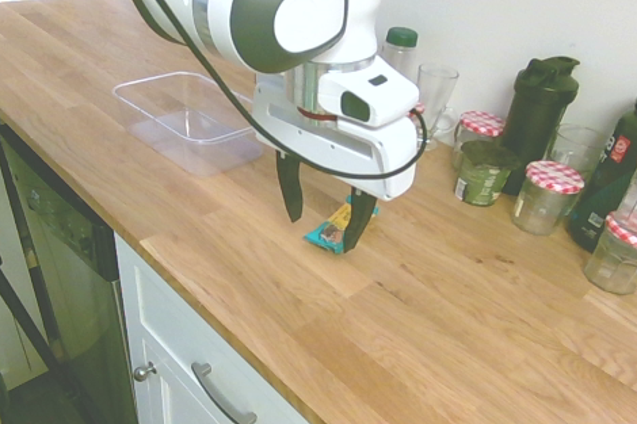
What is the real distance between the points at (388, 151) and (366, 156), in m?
0.03
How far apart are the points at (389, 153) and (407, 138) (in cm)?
2.6
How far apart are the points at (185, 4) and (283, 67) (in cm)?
9.3
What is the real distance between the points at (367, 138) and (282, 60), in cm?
13.5
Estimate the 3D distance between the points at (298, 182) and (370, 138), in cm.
14.9
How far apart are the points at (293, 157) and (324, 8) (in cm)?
21.8
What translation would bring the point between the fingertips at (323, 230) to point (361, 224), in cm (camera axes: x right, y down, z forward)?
3.9, -0.6, -5.1
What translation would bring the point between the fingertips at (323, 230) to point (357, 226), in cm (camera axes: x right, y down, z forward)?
3.4, -0.3, -5.6
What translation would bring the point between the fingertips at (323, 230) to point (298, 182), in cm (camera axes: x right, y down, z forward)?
-3.0, -5.8, -1.2
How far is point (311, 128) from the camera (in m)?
0.55
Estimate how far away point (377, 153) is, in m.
0.49
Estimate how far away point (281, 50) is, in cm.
39.0
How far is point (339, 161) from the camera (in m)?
0.54
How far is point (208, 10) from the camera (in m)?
0.39
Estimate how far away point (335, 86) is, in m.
0.47
